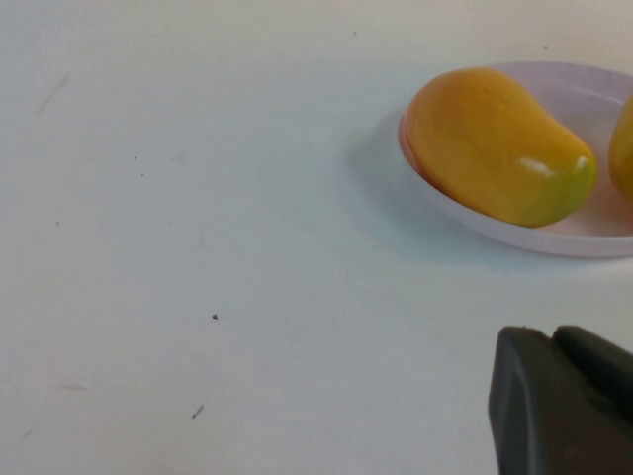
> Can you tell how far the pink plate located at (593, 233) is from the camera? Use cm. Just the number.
30.7
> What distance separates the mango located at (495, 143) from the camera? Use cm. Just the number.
28.3
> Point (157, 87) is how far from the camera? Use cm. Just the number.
45.8
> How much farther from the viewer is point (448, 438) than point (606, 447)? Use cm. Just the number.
16.2
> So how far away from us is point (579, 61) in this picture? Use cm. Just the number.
44.1
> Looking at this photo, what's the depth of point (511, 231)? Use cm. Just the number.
29.3
